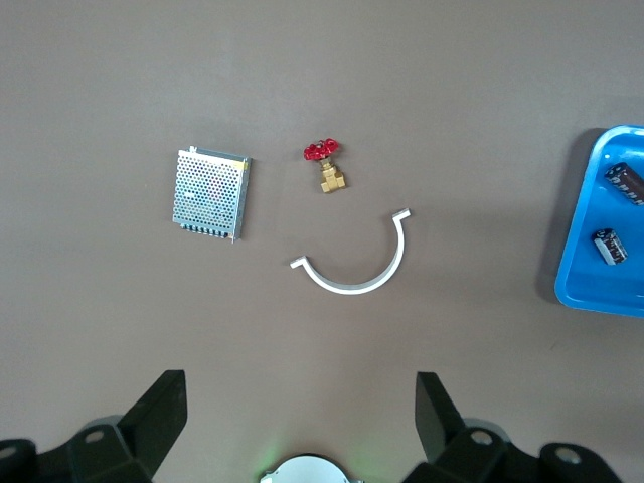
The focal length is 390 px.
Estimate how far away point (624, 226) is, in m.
0.570
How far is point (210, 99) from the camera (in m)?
0.585
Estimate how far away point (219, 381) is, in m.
0.696
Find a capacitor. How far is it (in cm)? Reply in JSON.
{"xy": [607, 242], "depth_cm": 55.2}
